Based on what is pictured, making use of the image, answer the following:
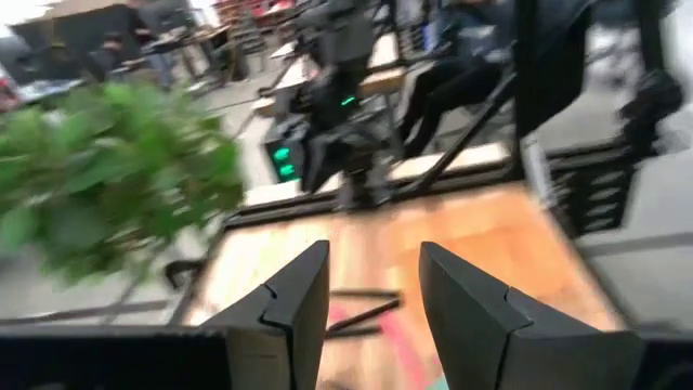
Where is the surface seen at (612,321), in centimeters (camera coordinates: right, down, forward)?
(36.7, 17.2, 48.4)

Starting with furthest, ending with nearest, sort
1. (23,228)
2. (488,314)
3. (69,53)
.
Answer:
(69,53)
(23,228)
(488,314)

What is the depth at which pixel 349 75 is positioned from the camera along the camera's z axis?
17.14 inches

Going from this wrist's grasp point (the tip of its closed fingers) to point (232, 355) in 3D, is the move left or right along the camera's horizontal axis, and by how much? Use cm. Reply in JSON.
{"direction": "left", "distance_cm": 2.2}

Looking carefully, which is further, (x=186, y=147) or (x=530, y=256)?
(x=530, y=256)

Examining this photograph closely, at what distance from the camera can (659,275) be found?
1483mm

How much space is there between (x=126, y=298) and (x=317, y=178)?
7.536 feet

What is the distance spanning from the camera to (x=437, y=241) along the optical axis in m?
0.693

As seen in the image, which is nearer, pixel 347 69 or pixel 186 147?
pixel 186 147

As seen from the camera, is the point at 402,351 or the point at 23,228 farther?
the point at 402,351

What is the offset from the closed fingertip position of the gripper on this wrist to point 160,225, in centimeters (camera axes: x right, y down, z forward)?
(-16.1, 0.3, 17.1)

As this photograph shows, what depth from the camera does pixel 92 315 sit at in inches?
85.33

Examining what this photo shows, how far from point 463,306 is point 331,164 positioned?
455mm

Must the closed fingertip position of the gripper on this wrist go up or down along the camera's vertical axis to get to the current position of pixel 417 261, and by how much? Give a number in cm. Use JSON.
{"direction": "down", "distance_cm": 10.2}

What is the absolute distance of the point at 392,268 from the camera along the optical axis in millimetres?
668

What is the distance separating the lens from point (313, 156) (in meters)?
0.513

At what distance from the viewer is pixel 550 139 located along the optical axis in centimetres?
259.6

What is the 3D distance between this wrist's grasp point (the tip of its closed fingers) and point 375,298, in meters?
0.535

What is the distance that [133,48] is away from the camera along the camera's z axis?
4630 mm

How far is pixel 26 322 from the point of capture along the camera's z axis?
227.3 cm

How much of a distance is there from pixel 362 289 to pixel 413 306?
0.101m

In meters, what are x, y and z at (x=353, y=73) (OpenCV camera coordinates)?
(0.006, -0.154, 0.434)

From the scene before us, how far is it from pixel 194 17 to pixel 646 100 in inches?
226.50

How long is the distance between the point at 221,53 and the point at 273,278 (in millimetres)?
6075

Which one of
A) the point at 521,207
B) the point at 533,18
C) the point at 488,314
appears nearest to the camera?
the point at 488,314

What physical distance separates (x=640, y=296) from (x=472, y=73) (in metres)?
1.374

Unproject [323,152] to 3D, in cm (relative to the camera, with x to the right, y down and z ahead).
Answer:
(-3.7, -6.5, 50.3)
